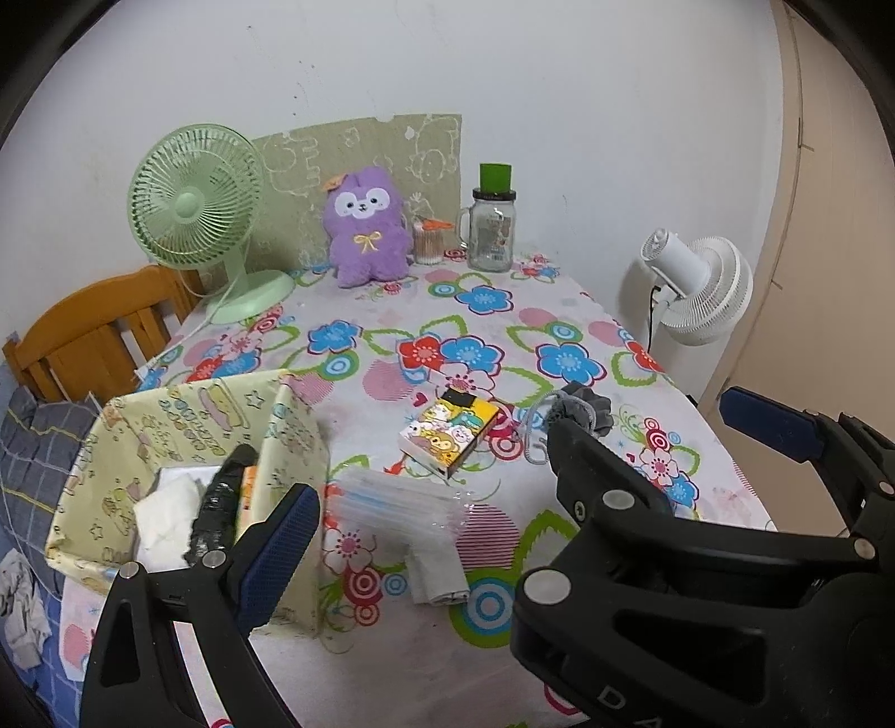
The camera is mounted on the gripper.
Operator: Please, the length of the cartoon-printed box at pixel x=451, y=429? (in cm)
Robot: 7.6 cm
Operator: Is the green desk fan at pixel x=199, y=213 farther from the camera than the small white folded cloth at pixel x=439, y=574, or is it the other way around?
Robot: The green desk fan
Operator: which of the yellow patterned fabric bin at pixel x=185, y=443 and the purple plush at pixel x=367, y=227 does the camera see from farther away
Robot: The purple plush
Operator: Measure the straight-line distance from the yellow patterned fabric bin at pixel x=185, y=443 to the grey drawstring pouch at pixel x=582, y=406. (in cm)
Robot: 33.7 cm
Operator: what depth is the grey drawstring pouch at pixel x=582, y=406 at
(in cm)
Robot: 27.2 cm
